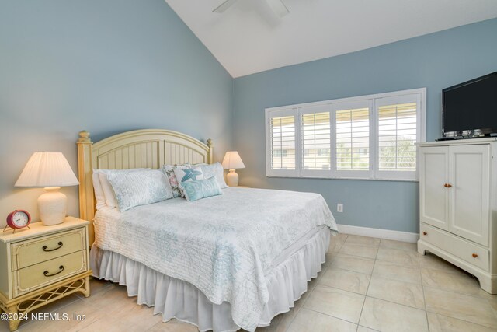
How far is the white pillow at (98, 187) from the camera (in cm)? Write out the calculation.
Edge pixels: (96, 169), (101, 208)
Actual size ≈ 37.2 cm
Apparent size = sqrt((101 - 96)^2 + (208 - 169)^2) = 39 px
Focal length ≈ 260 px
Depth = focal length * actual size / apparent size = 260 * 37.2 / 39 = 248.0 cm
